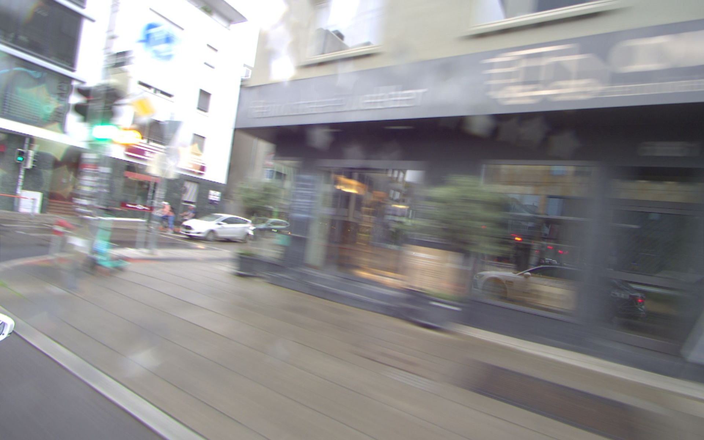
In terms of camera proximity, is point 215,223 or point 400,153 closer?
point 400,153

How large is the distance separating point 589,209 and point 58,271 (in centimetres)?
915

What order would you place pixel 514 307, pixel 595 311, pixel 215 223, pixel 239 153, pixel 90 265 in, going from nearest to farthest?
pixel 595 311 → pixel 514 307 → pixel 90 265 → pixel 215 223 → pixel 239 153

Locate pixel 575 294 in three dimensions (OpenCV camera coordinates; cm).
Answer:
(332, 93, 543)

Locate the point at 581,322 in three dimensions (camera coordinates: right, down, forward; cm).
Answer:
(336, 131, 534)

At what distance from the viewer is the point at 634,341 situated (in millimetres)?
5361

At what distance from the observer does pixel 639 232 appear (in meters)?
8.98

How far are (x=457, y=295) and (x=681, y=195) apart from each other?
5325mm

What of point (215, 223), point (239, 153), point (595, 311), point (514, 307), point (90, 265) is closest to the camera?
point (595, 311)

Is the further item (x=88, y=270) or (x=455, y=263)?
(x=88, y=270)

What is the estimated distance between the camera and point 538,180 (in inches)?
351

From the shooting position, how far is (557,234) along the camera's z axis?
8387 millimetres

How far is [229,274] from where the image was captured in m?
8.36

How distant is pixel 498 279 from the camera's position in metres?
7.41

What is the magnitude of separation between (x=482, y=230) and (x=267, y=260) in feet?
17.9

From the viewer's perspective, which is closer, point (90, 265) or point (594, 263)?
point (594, 263)

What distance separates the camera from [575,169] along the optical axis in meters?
5.74

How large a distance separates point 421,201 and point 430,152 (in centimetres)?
92

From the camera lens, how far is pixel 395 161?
731cm

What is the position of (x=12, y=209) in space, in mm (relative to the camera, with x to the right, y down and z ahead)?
(-17307, -982, 18338)

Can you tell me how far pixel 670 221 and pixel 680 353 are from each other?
3530 mm

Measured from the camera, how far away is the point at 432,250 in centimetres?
672

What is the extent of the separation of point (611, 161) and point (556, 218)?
385 cm
